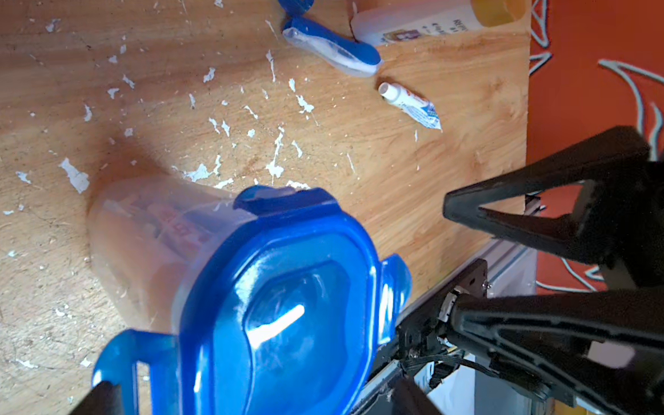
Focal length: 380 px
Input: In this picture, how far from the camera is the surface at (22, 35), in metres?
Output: About 0.158 metres from the camera.
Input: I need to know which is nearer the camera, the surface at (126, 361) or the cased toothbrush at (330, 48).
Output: The surface at (126, 361) is the nearer one.
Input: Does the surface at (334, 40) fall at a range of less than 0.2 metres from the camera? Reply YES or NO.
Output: NO
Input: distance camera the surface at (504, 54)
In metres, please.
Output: I'd estimate 0.547 metres.
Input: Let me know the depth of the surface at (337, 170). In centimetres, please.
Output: Depth: 34.6 centimetres.
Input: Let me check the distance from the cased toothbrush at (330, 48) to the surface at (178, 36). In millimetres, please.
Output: 122 millimetres or so.
